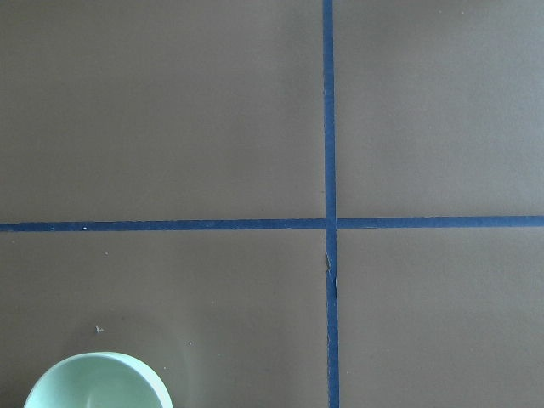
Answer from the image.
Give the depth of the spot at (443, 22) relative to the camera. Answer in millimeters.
about 388 mm
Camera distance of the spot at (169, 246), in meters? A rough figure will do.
about 0.40 m
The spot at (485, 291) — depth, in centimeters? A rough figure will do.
about 36 cm
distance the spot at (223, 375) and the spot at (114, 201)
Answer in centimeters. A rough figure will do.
about 21 cm
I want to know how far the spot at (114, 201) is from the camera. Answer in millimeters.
about 408 mm
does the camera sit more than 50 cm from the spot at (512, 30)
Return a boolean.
false
